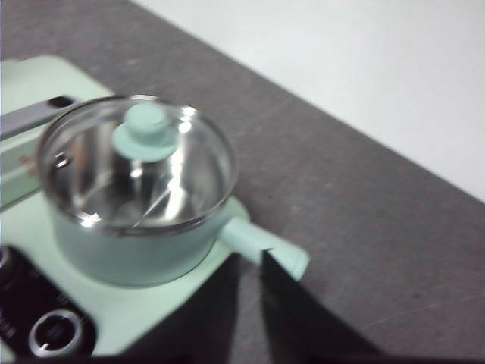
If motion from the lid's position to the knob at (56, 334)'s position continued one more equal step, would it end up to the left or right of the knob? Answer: left
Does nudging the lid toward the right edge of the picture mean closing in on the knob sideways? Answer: no
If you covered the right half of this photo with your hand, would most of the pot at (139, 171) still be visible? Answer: yes
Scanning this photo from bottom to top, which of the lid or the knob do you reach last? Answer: the lid
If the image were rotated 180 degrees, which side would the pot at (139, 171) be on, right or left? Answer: right
